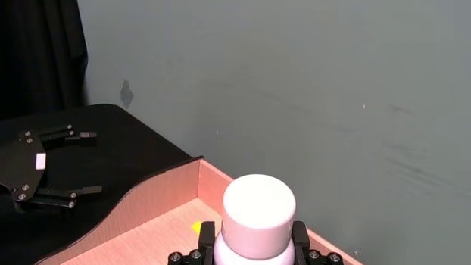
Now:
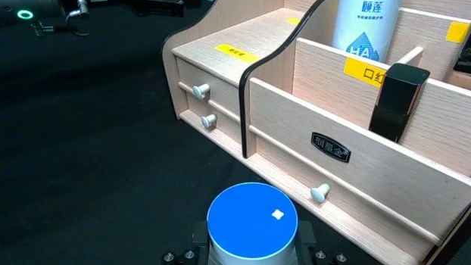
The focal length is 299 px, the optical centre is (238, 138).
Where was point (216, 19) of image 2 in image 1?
[107, 230]
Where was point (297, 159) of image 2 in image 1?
out of view
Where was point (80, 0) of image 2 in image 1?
out of view
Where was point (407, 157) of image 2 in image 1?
out of view
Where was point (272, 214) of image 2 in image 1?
out of view
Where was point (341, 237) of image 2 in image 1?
out of view
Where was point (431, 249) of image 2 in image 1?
out of view
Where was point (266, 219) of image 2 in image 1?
out of view
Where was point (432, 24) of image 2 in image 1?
out of view
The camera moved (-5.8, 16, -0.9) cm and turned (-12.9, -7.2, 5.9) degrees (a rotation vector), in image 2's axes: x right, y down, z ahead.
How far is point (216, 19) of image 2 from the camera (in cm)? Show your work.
In image 1: (107, 230)
Lens distortion: small
With the camera's turn undone = (107, 230) rotated by (12.9, 7.2, -5.9) degrees = (160, 168)
Parallax in y = 168 - 19 = 149 px
Pixels from centre = 168 - 138 = 30 px
Depth = (focal length · move down - pixels from centre · move ahead) / parallax = (299 · 16 - 30 · (-0.9)) / 149 = (4784 - (-27)) / 149 = 4811 / 149 = 32.3 cm
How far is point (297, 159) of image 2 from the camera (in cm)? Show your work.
In image 1: out of view, so can't triangulate
Estimated depth ≈ 23.1 cm
